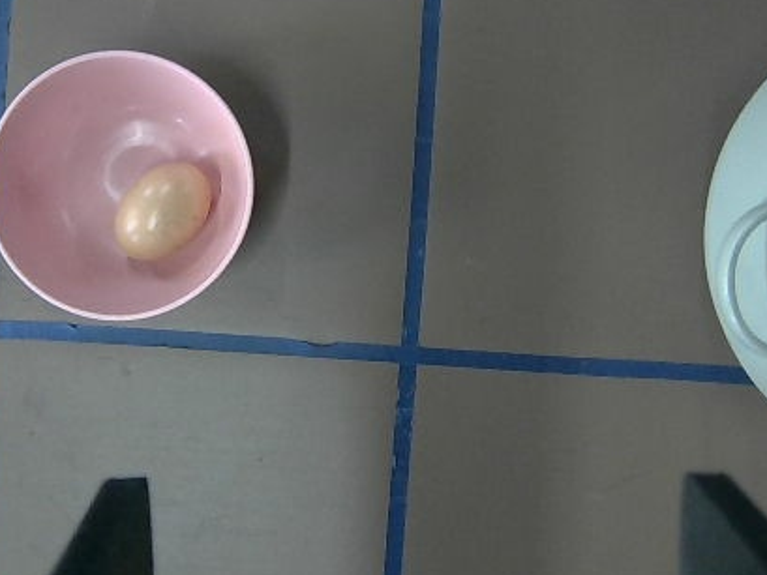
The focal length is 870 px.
Suppose the image is mirrored across its horizontal midline. Is the egg at <164, 208> then right or left of centre? Left.
With x increasing rightward, is the step dx from the egg at <164, 208> to the image centre positive? Yes.
